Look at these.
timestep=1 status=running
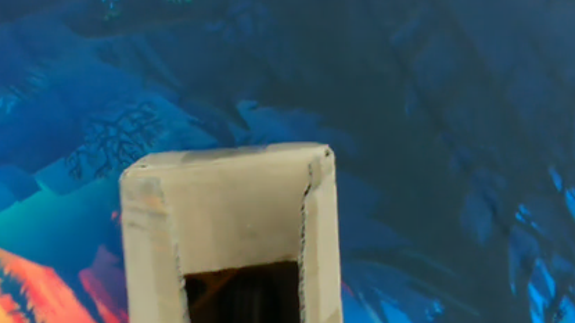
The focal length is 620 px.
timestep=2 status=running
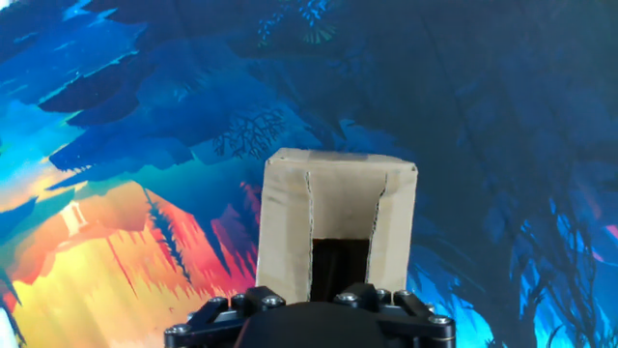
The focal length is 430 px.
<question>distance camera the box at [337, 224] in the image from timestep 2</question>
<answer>336 mm</answer>
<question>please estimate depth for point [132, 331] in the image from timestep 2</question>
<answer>472 mm</answer>
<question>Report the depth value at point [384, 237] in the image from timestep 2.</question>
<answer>304 mm</answer>
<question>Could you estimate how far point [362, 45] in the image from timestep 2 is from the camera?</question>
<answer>435 mm</answer>
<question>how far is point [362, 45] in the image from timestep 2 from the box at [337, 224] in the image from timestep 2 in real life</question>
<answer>197 mm</answer>
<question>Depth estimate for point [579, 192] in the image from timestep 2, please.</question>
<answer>454 mm</answer>
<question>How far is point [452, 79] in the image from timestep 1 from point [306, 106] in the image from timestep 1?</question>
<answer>107 mm</answer>
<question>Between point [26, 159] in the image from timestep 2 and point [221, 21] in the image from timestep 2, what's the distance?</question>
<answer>246 mm</answer>
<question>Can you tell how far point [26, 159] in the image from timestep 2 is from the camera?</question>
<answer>451 mm</answer>
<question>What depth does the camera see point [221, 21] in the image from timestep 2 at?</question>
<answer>433 mm</answer>
